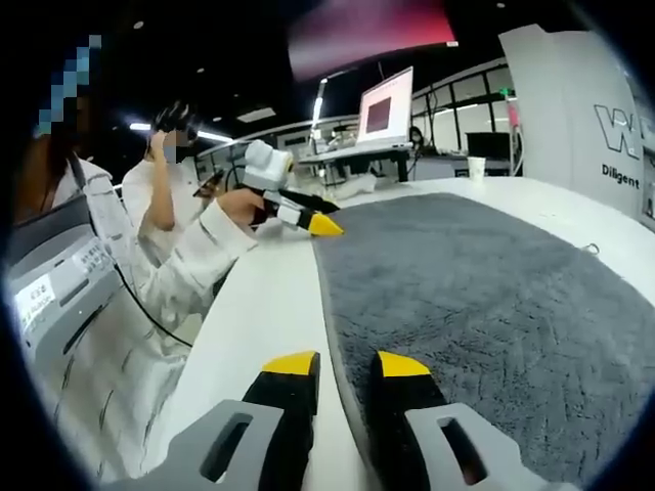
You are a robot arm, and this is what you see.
Say the depth of the spot at (377, 95). Measure in millimeters.
=> 596 millimeters
Say the depth of the spot at (448, 135). Measure in millimeters.
=> 3732 millimeters
Say the depth of the spot at (422, 107). Measure in millimeters.
=> 4231 millimeters
Say the depth of the spot at (506, 250). Measure in millimeters.
=> 199 millimeters
